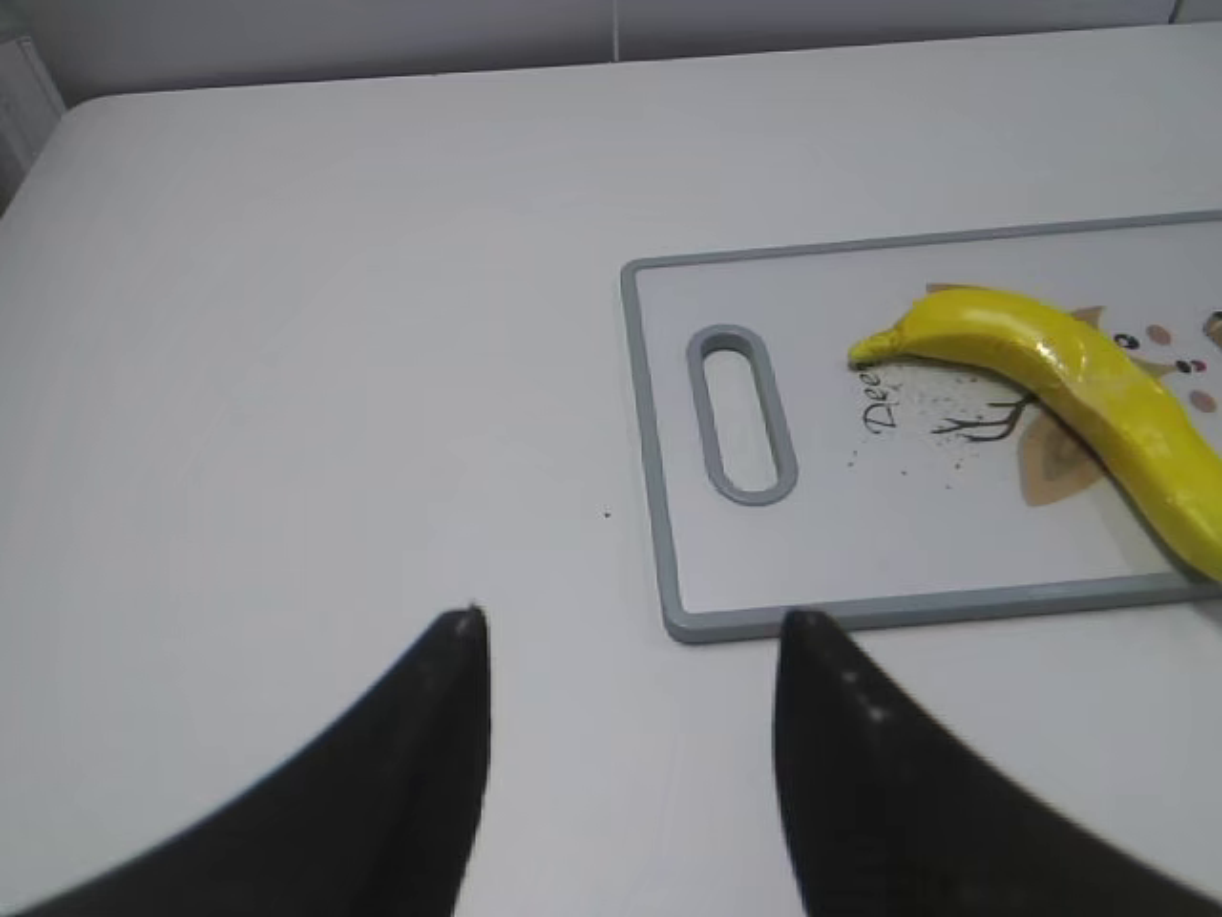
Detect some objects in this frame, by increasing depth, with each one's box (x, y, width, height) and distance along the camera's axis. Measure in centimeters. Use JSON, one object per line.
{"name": "yellow banana", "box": [850, 288, 372, 291], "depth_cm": 38.4}
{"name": "white cutting board", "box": [624, 214, 598, 426], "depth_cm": 40.4}

